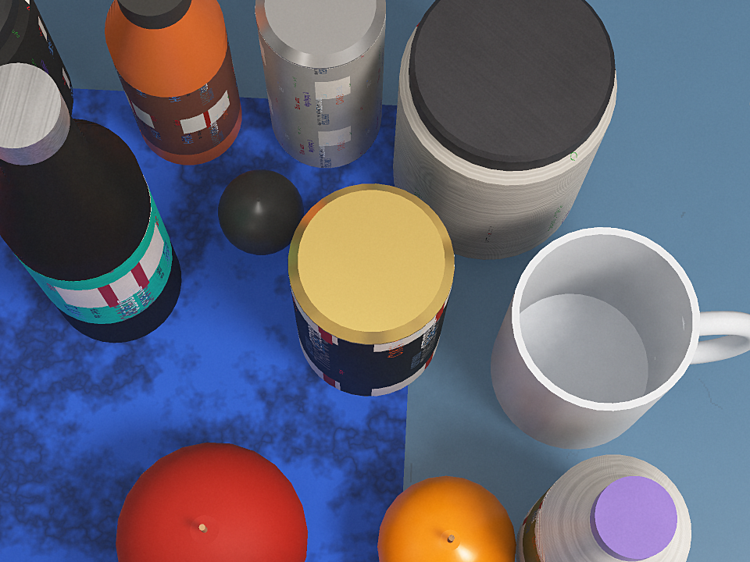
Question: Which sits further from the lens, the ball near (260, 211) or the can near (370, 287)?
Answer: The ball.

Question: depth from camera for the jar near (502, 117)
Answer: 61.8 centimeters.

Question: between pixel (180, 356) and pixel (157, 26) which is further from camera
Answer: Pixel (180, 356).

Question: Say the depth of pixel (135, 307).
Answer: 68.8 centimeters.

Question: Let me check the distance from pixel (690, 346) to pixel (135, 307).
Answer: 23.8 centimeters.

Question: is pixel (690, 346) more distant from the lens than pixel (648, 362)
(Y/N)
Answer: N.

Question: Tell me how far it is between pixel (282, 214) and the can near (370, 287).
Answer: 11.0 centimeters.

